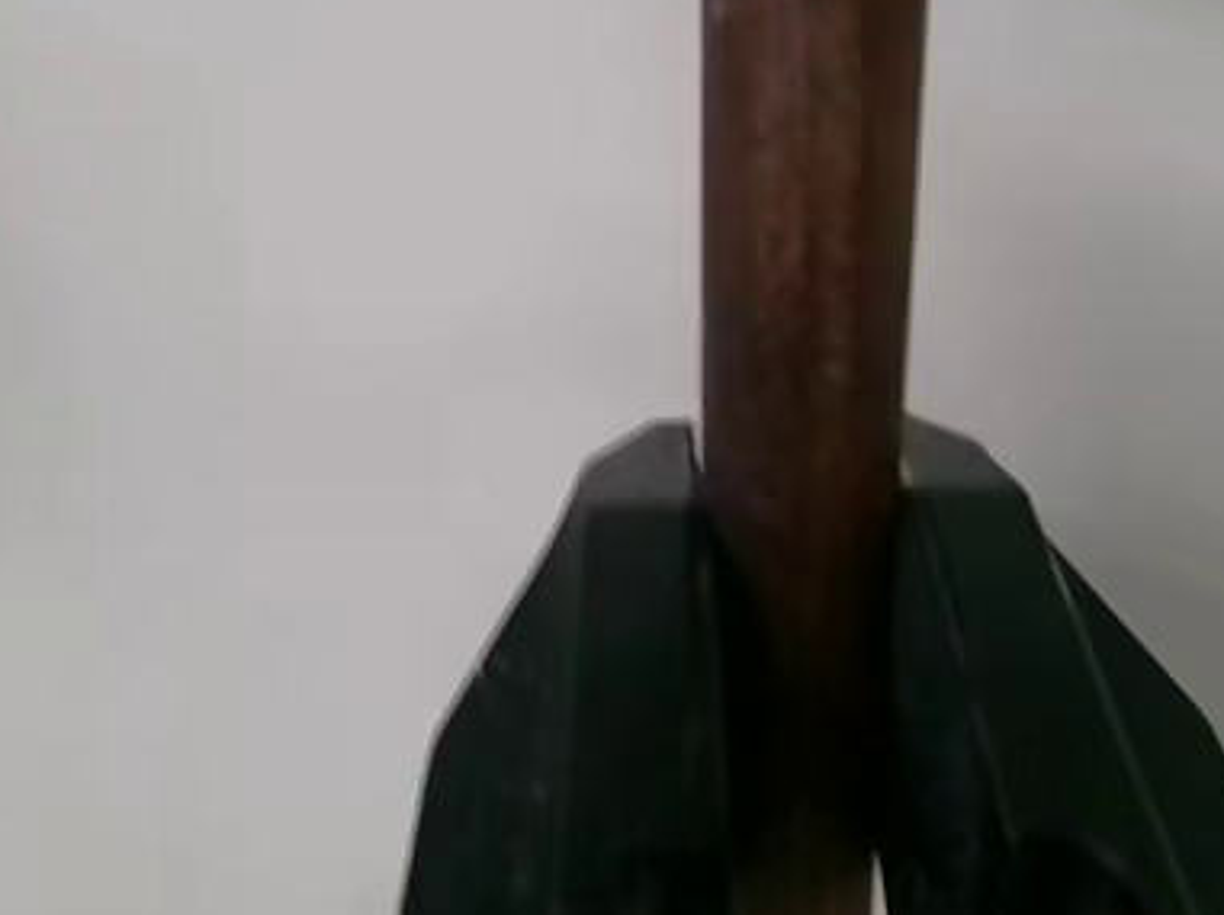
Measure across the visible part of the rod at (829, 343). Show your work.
Physical span: about 1.2 cm
Edge pixels: (701, 343), (904, 343)
Apparent span = 904 - 701 = 203 px
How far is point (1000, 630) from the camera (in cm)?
6.6
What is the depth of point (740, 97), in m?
0.070
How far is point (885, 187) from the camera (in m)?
0.070
